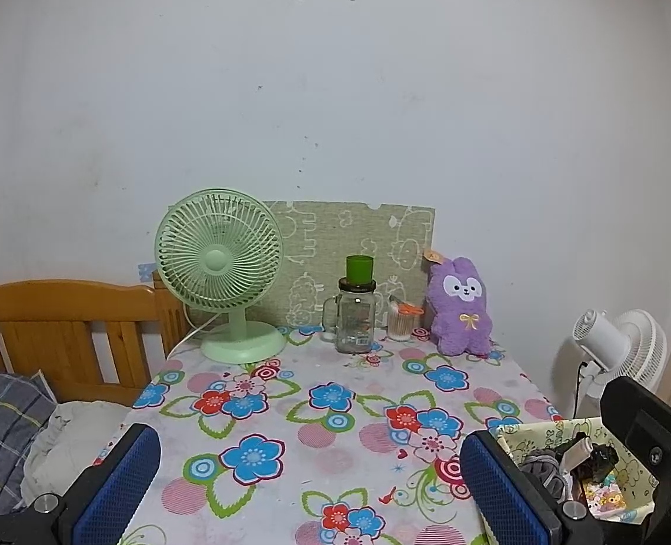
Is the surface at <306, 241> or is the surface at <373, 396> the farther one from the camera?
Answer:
The surface at <306, 241>, it's more distant.
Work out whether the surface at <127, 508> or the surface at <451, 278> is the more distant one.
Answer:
The surface at <451, 278> is the farther one.
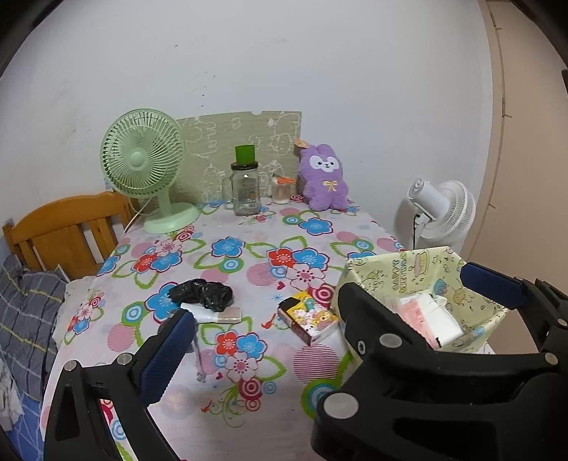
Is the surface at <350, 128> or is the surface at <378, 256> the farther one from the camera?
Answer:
The surface at <350, 128>, it's more distant.
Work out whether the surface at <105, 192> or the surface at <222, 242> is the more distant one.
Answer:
The surface at <105, 192> is the farther one.
